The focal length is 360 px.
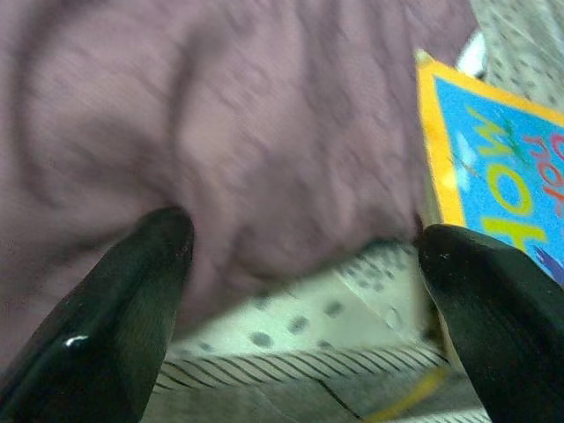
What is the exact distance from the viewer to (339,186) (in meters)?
0.12

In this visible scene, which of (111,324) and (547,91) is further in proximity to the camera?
(547,91)

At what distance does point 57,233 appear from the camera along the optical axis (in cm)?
8.7

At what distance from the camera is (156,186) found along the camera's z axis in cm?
9.4

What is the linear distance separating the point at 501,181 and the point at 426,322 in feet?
0.29

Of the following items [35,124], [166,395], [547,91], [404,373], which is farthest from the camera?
[547,91]

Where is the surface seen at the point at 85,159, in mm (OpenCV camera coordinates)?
(-47, -13, 85)

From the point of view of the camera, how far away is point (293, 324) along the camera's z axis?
0.14 meters

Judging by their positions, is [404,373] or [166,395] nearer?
[166,395]

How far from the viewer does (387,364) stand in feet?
0.51

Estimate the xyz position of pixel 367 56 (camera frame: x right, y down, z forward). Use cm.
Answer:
(3.0, -5.7, 13.1)

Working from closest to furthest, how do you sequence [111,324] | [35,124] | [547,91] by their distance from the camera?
1. [111,324]
2. [35,124]
3. [547,91]

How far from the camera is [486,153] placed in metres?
0.20

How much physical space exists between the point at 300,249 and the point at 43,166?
74 millimetres

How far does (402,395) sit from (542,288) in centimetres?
11.5

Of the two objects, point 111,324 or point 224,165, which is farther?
point 224,165

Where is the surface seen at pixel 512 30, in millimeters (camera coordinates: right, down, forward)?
(190, -152, 300)

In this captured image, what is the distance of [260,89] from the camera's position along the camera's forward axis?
100 millimetres

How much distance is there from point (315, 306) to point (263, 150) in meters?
0.08

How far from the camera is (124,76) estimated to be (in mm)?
85

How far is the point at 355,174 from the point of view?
123 mm

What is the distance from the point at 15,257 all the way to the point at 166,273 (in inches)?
1.43

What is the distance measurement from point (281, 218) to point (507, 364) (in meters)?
0.06
